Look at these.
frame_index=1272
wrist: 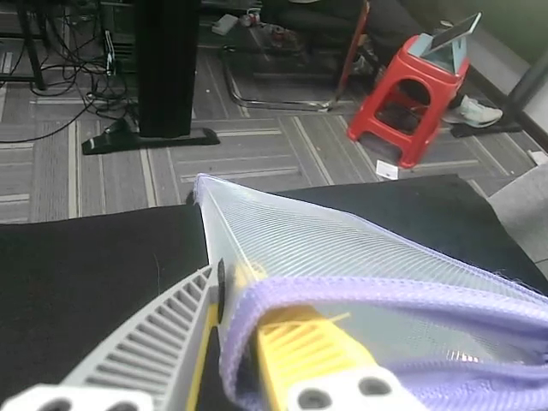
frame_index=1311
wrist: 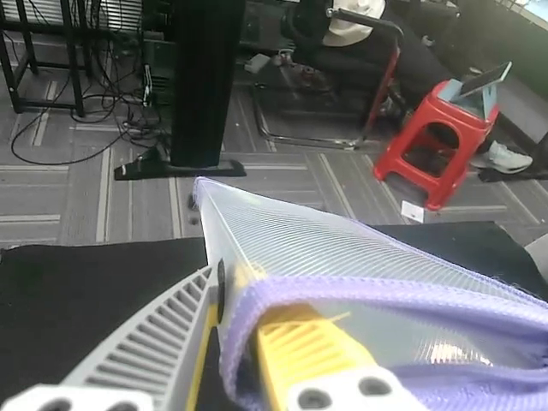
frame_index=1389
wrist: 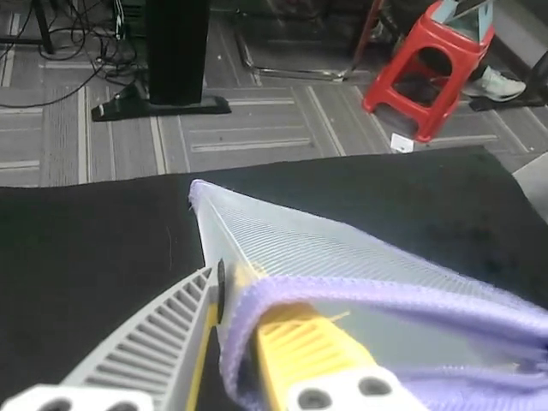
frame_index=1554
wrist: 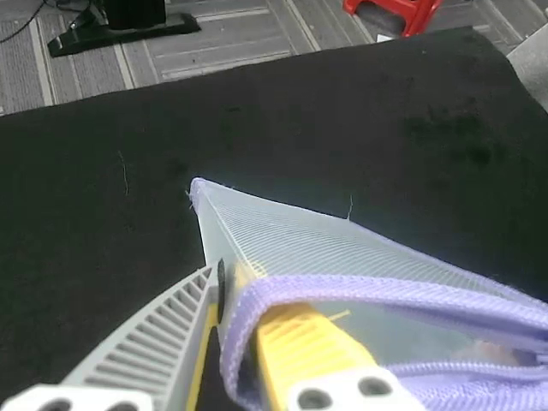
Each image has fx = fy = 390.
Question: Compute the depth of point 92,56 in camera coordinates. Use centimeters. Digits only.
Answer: 116

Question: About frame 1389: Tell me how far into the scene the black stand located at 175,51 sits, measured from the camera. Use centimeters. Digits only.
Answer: 115

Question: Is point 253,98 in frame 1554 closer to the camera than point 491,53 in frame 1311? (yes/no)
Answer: Yes

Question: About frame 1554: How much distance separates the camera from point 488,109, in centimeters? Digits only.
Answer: 39

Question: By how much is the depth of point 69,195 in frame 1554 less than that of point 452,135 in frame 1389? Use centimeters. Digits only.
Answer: 134

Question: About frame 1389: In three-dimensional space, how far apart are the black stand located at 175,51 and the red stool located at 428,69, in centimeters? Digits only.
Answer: 102

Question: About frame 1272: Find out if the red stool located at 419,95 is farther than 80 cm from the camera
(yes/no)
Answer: Yes

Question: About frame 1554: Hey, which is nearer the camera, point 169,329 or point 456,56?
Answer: point 169,329

